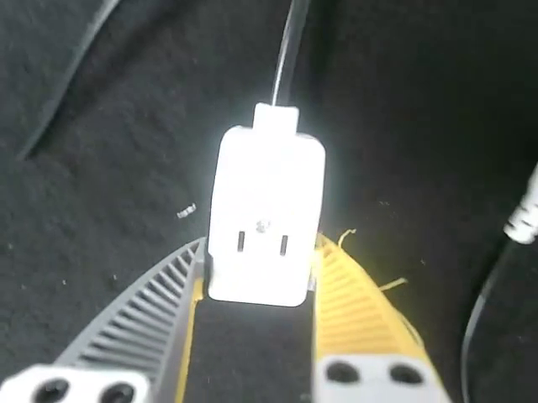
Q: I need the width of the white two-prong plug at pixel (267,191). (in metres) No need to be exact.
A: 0.03m
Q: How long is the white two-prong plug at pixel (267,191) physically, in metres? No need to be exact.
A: 0.06m
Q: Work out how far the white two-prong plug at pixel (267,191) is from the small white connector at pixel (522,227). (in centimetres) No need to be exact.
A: 8cm
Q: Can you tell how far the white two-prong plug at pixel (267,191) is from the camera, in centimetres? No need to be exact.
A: 11cm
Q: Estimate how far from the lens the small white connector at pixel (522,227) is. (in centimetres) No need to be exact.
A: 12cm
